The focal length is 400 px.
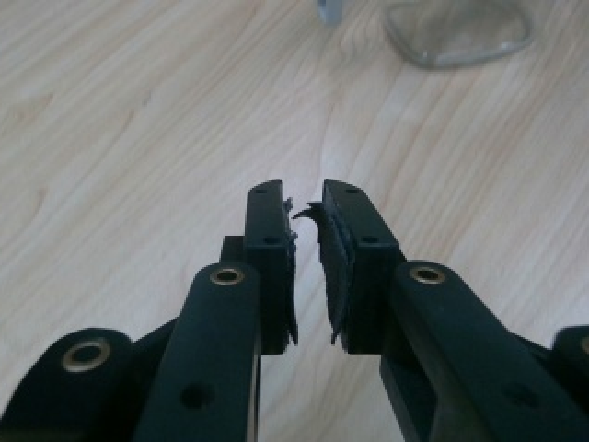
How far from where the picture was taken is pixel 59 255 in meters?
0.18

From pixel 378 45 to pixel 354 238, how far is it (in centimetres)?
17.9

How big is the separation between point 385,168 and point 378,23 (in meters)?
0.11

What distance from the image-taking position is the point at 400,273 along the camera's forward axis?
3.02 inches

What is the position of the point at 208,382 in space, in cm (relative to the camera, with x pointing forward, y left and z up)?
(5.1, 1.1, -2.1)

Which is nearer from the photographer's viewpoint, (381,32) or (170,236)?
(170,236)

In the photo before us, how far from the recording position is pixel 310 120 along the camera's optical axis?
204 millimetres

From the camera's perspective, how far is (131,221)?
18.5cm

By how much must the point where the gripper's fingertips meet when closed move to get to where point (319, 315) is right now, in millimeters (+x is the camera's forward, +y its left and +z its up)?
(41, -5, -34)

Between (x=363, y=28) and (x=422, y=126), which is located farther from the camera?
(x=363, y=28)

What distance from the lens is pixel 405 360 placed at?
0.252ft

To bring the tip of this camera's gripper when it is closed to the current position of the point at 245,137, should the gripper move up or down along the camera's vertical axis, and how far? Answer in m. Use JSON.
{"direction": "up", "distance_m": 0.045}

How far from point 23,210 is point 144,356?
0.585 feet

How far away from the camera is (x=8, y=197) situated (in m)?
0.20

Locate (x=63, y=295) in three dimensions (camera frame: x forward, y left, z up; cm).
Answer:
(16.9, 10.1, -3.3)

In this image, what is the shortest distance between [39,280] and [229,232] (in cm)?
8.9

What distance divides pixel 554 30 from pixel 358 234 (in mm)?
207

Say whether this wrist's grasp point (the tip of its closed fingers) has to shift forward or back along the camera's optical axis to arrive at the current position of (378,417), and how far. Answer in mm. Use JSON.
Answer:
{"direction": "forward", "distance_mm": 21}

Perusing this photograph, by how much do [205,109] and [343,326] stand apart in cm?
16.6

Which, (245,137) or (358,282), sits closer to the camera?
(358,282)

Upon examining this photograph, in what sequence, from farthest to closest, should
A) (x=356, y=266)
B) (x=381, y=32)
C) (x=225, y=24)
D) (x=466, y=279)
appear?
(x=225, y=24), (x=381, y=32), (x=466, y=279), (x=356, y=266)

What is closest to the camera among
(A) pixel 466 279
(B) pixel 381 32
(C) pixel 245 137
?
(A) pixel 466 279

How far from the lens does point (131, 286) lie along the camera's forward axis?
16.8 centimetres

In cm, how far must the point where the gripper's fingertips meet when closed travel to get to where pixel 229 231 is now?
7.3

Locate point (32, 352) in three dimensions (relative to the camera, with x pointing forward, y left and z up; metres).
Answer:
(0.158, 0.108, -0.054)

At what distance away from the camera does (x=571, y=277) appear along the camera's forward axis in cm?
14.9

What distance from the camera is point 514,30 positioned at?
218mm
